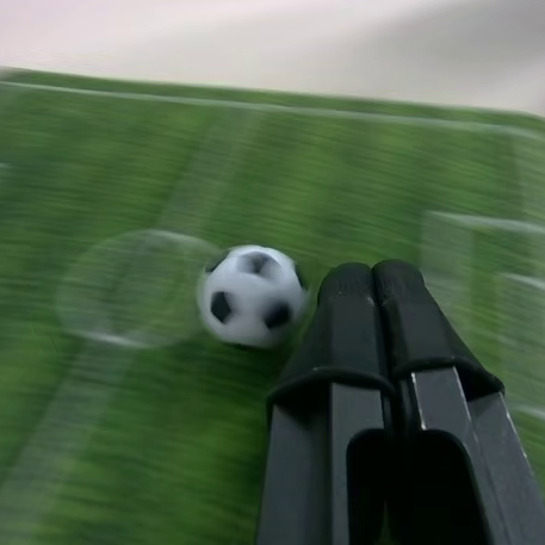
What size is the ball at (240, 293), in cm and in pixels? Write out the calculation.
Physical size ≈ 2.5 cm
Edges: (198, 287), (307, 305)
Size in pixels = √((307 − 198)² + (305 − 287)²) = 110 px
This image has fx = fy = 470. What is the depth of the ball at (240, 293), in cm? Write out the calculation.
Depth = focal length × physical size ÷ size in pixels = 470 × 2.5 ÷ 110 = 10.7 cm
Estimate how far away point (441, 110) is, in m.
0.17
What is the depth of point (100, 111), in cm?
17.8
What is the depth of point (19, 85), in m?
0.19
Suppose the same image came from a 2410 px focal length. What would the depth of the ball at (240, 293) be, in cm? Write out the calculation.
Depth = focal length × physical size ÷ size in pixels = 2410 × 2.5 ÷ 110 = 54.8 cm
